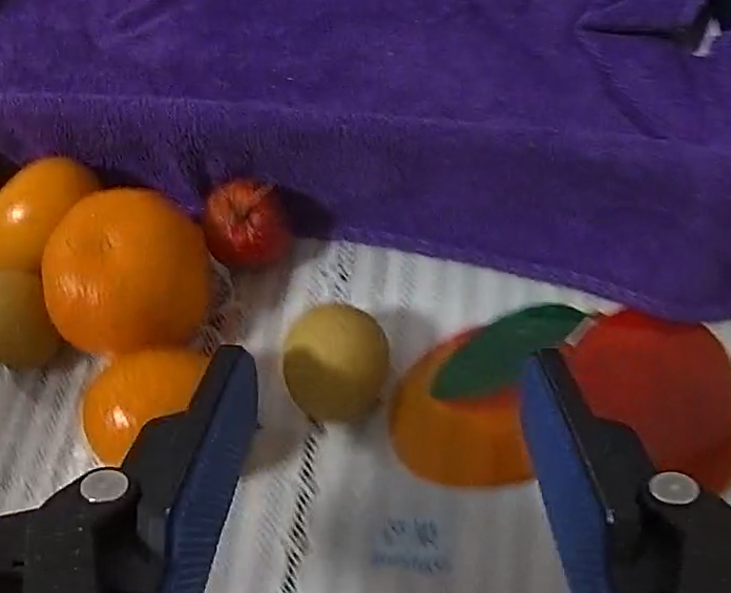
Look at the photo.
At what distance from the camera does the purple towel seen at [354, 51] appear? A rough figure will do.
0.20 meters
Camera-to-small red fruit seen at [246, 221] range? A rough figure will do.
0.15 meters
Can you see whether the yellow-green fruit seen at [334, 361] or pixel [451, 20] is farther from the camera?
Pixel [451, 20]
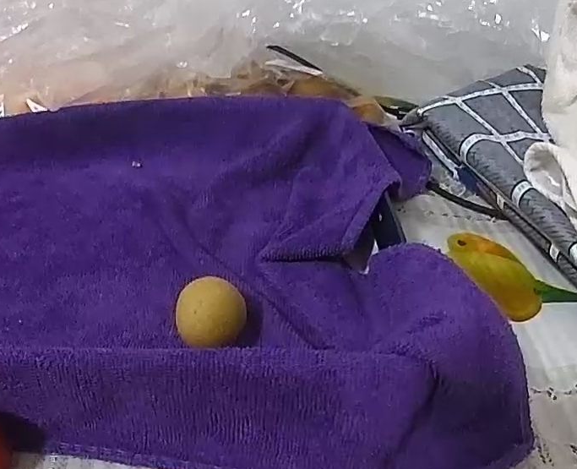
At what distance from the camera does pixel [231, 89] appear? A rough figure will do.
0.31 meters
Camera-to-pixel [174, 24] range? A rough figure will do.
0.32 meters
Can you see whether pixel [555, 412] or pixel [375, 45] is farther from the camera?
Pixel [375, 45]
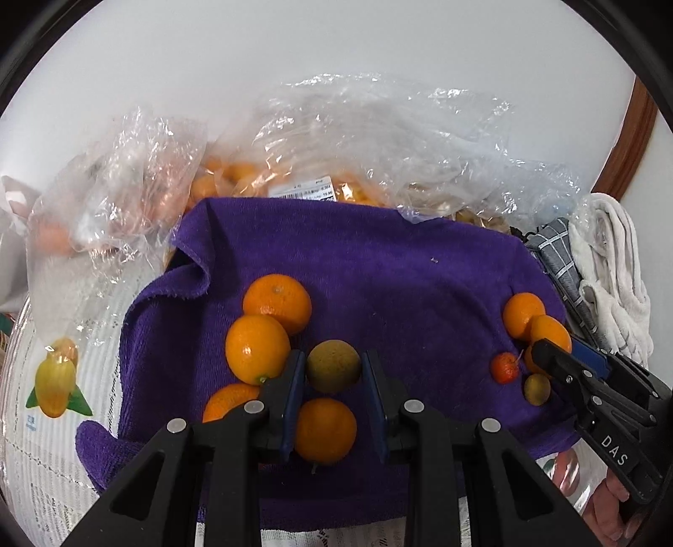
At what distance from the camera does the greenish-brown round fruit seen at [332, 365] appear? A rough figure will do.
0.11 meters
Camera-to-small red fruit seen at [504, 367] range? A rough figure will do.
0.15 meters
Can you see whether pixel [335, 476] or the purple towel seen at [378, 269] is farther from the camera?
The purple towel seen at [378, 269]
